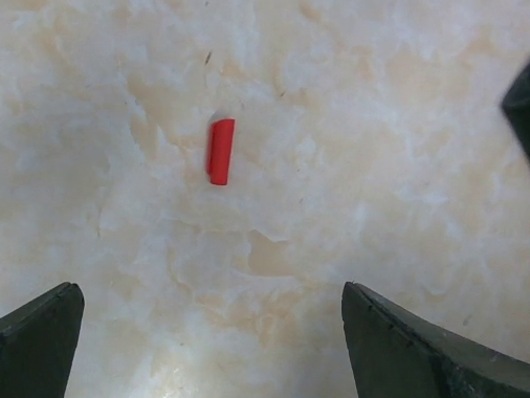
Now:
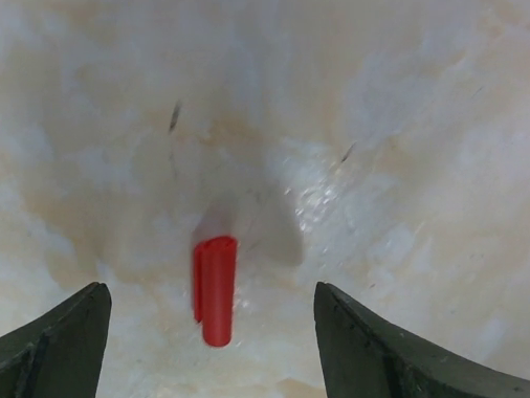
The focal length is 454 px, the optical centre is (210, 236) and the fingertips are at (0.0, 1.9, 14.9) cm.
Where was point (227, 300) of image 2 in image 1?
[228, 155]
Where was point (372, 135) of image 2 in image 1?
[293, 86]
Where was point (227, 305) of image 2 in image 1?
[227, 158]
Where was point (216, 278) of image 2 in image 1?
[222, 142]
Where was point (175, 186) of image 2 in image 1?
[204, 92]
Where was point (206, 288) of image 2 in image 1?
[217, 146]
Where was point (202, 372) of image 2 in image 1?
[205, 216]
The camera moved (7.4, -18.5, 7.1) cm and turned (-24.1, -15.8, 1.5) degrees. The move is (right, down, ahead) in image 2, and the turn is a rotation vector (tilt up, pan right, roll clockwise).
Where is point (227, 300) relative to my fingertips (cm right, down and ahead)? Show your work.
Same point in image 1: (228, 155)
Lens distortion: small
Corrected for the turn = (228, 155) rotated by (24.1, 15.8, -1.5) degrees = (371, -89)
Parallax in y = -89 − 300 = -389 px
Pixels from centre = -89 − 236 = -325 px
Depth = (focal length × move down − pixels from centre × move ahead) ÷ parallax = (454 × (-18.5) − (-325) × 7.1) ÷ (-389) = (-8399 − (-2307.5)) ÷ (-389) = -6091.5 ÷ (-389) = 15.7 cm
Right of the camera = (x − centre x) × depth ÷ focal length = (227 − 210) × 15.7 ÷ 454 = 0.6 cm
Down from the camera = (y − centre y) × depth ÷ focal length = (300 − 236) × 15.7 ÷ 454 = 2.2 cm
Offset = (right, down, depth) − fingertips = (0.6, 2.2, 15.7) − (0.0, 1.9, 14.9) = (0.6, 0.3, 0.8) cm
Would closing now pinch that exact spot? yes
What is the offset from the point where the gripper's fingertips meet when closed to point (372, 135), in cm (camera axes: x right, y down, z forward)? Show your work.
Same point in image 1: (293, 86)
Lens distortion: small
Corrected for the turn = (293, 86) rotated by (24.1, 15.8, -1.5) degrees = (476, -223)
Parallax in y = -223 − 135 = -358 px
Pixels from centre = -223 − 236 = -459 px
Depth = (focal length × move down − pixels from centre × move ahead) ÷ parallax = (454 × (-18.5) − (-459) × 7.1) ÷ (-358) = (-8399 − (-3258.9)) ÷ (-358) = -5140.1 ÷ (-358) = 14.4 cm
Right of the camera = (x − centre x) × depth ÷ focal length = (372 − 210) × 14.4 ÷ 454 = 5.1 cm
Down from the camera = (y − centre y) × depth ÷ focal length = (135 − 236) × 14.4 ÷ 454 = -3.2 cm
Offset = (right, down, depth) − fingertips = (5.1, -3.2, 14.4) − (0.0, 1.9, 14.9) = (5.1, -5.1, -0.5) cm
Would closing now pinch that exact spot? no
